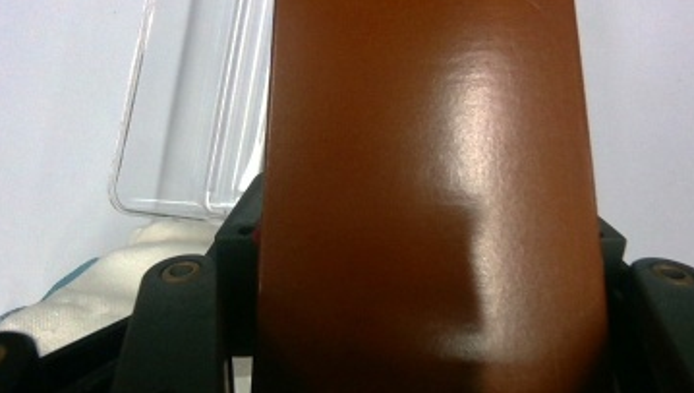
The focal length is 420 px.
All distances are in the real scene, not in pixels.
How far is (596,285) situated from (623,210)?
17.1 centimetres

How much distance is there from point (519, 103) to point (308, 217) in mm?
42

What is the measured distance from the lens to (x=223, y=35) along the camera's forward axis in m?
0.261

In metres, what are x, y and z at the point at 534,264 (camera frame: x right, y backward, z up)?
(0.031, -0.069, -0.011)

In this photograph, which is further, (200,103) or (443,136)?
(200,103)

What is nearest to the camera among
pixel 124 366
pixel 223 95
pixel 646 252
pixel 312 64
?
pixel 124 366

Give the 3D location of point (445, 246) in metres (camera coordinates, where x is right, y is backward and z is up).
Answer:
(0.017, -0.070, -0.008)

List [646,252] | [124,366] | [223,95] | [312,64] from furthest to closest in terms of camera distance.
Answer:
[223,95] > [646,252] > [312,64] > [124,366]

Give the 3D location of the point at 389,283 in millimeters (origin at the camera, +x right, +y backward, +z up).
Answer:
(7, -70, -14)

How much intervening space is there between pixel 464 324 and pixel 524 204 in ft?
0.074

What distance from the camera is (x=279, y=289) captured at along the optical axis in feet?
0.233

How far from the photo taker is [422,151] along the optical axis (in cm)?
7.2

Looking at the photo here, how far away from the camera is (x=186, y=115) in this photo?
0.261 metres

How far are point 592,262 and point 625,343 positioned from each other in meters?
0.015

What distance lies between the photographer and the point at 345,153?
0.240 ft

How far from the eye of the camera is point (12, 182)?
0.922ft

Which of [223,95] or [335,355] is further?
[223,95]

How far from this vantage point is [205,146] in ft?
0.842

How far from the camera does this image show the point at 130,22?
0.902 ft

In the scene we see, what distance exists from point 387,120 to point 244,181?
18.9 cm

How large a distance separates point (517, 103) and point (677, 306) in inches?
1.58

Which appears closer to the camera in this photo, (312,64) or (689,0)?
(312,64)

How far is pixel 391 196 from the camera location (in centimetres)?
7.2
